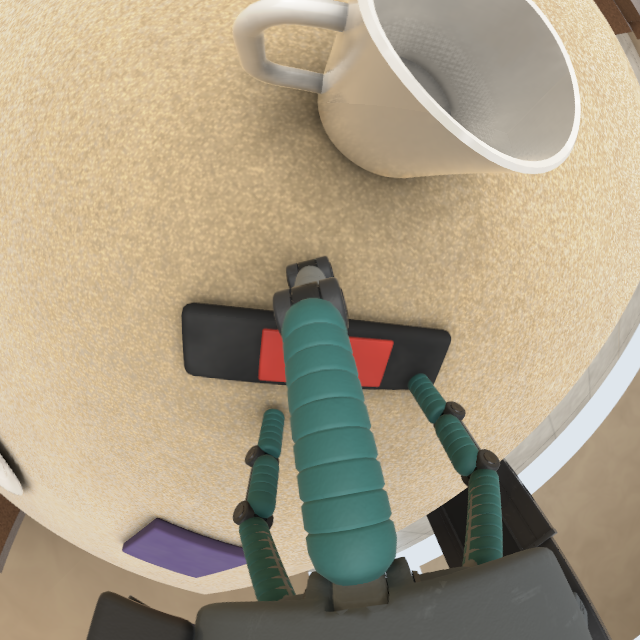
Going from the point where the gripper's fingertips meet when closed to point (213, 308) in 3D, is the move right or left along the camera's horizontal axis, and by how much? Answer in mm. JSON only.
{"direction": "left", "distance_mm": 72}

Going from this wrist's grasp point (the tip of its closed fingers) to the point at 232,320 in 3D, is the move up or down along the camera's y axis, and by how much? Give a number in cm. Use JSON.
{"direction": "up", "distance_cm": 3.1}

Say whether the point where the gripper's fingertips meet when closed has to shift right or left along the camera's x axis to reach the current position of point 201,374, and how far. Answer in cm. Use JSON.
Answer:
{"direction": "left", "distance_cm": 8.6}

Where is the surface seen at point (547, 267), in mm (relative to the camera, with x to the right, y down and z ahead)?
(200, -46, 182)

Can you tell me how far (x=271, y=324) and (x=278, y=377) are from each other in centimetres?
3.4

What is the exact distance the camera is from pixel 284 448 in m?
0.215

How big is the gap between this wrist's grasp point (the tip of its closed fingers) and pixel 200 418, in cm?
11.5

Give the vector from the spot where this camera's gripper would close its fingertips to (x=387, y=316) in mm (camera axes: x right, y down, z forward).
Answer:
(33, -34, 5)

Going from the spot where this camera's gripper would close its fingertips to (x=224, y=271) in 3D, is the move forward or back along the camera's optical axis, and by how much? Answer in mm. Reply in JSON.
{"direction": "back", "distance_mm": 21}

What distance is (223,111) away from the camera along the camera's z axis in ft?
0.375

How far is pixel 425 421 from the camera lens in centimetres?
22.7

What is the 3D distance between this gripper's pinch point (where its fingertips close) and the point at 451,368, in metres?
0.101

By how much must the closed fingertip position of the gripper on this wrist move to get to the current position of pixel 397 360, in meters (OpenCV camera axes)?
(0.039, -0.005, 0.003)

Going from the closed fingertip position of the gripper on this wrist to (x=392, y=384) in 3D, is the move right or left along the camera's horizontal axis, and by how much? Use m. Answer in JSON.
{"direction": "right", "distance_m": 0.039}

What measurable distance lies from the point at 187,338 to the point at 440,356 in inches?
6.54

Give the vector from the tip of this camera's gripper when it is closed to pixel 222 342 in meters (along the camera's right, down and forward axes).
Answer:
(-0.068, -0.018, -0.019)

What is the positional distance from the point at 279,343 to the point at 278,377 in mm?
24

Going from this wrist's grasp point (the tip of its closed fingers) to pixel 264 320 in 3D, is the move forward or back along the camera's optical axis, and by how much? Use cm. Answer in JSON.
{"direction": "back", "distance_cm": 2.0}

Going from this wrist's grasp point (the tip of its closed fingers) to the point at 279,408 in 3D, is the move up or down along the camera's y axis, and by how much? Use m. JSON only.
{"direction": "down", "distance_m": 0.034}

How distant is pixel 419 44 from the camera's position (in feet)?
0.288
